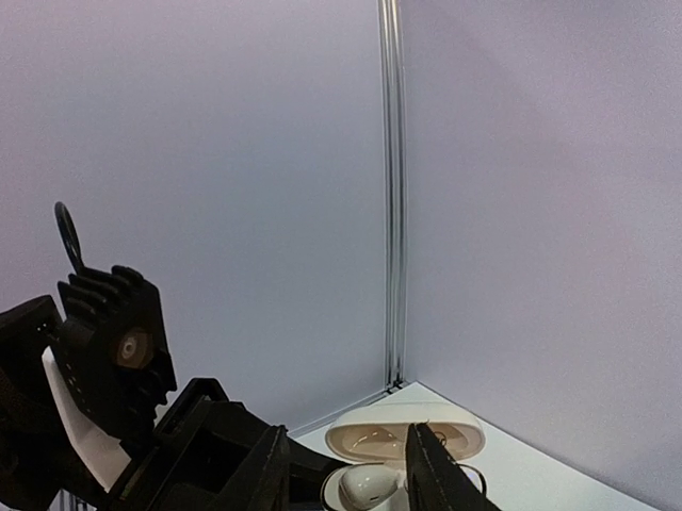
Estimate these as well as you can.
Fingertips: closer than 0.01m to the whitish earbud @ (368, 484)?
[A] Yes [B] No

[B] No

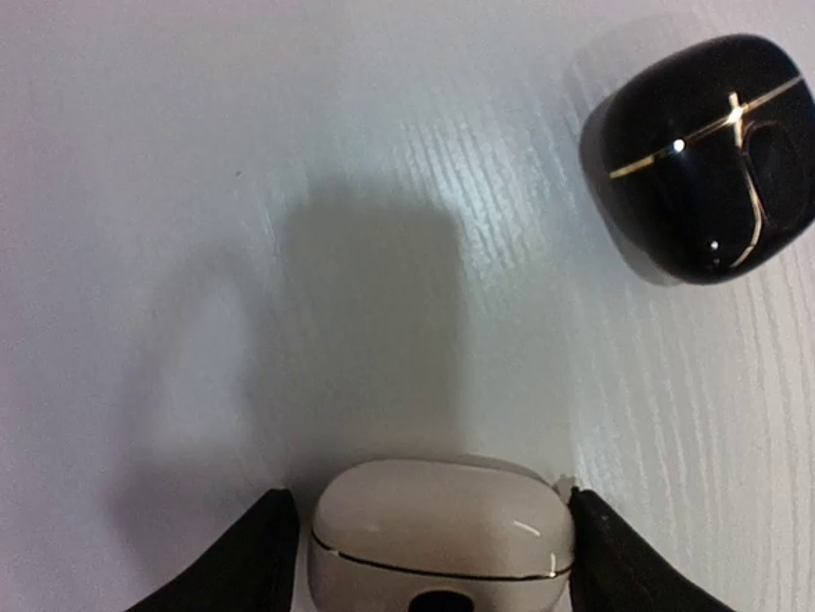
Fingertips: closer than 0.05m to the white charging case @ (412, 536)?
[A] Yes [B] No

[A] Yes

